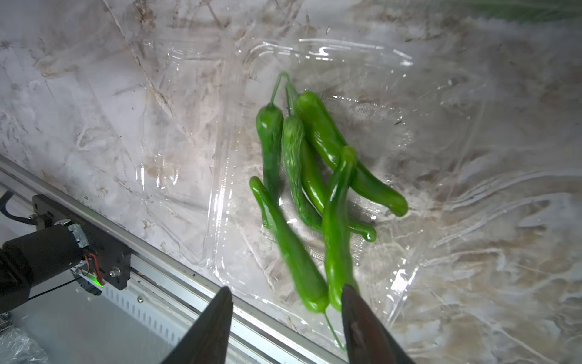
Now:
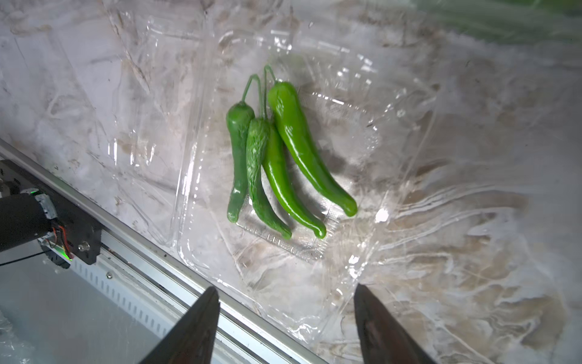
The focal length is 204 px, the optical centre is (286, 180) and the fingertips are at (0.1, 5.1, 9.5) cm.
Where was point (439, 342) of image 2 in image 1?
[497, 348]
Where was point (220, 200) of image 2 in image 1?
[248, 214]
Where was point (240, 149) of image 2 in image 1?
[272, 153]
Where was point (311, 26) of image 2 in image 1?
[329, 31]
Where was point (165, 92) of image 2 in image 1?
[186, 114]
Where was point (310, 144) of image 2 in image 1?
[342, 145]
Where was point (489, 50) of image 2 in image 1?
[523, 30]
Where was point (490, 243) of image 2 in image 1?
[547, 234]
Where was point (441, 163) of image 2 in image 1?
[480, 153]
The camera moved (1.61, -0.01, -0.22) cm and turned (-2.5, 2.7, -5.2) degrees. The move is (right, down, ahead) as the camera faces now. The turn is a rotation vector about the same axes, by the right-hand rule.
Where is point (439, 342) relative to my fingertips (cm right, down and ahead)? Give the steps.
In image 1: (497, 348)
Lens distortion: small, but non-square pixels can throw off triangulation
Depth by eye ≈ 17.8 cm
Right of the camera ≈ 13.3 cm
Down from the camera ≈ 13.2 cm
Offset = (right, down, depth) - fingertips = (13.3, 13.2, 17.8) - (0.1, 5.1, 9.5) = (13.2, 8.1, 8.3) cm
If I closed now, would that point be between the fingertips? no
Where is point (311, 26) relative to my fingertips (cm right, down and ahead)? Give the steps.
In image 1: (329, 31)
Lens distortion: small
With the camera's turn undone = (329, 31) rotated by (2.5, -2.7, 5.2) degrees = (334, 23)
Disparity in x = 334 - 311 = 23 px
Pixels from centre = 334 - 286 = 48 px
Depth = (focal length × move right - pixels from centre × move ahead) / disparity = (204 × 1.61 - 48 × (-0.22)) / 23 = (328.44 - (-10.56)) / 23 = 339 / 23 = 14.7 cm
Right of the camera ≈ 1.8 cm
Down from the camera ≈ -10.4 cm
Offset = (right, down, depth) - fingertips = (1.8, -10.4, 14.7) - (0.1, 5.1, 9.5) = (1.7, -15.5, 5.2) cm
If I closed now, would that point be between the fingertips? no
